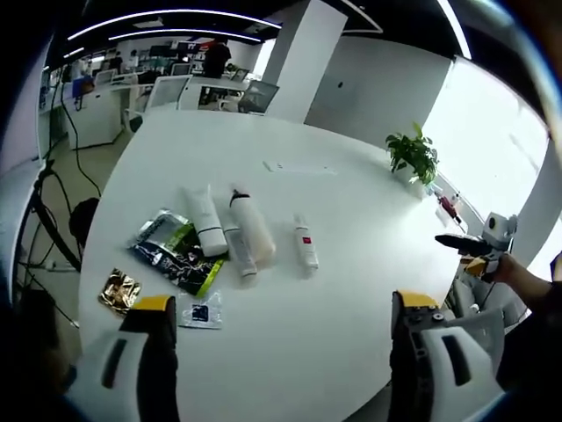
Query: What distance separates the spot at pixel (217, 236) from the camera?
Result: approx. 0.270 m
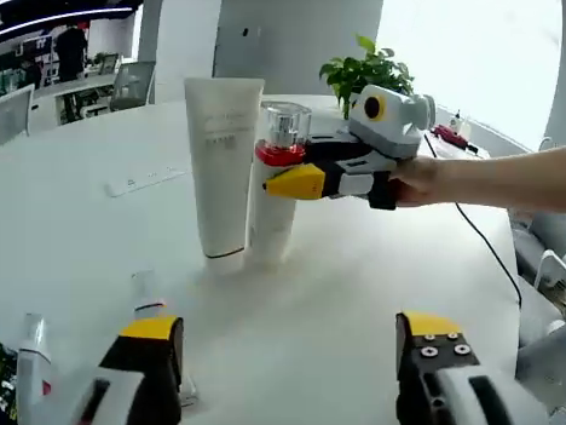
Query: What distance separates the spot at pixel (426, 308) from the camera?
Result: approx. 0.244 m
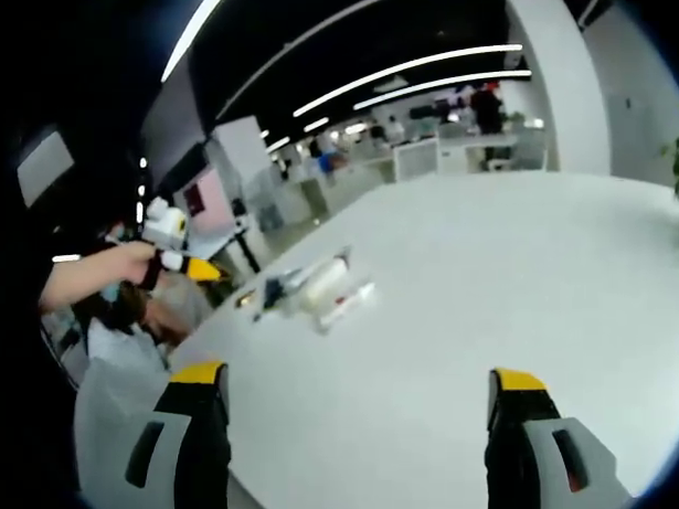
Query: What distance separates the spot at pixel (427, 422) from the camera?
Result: approx. 0.177 m
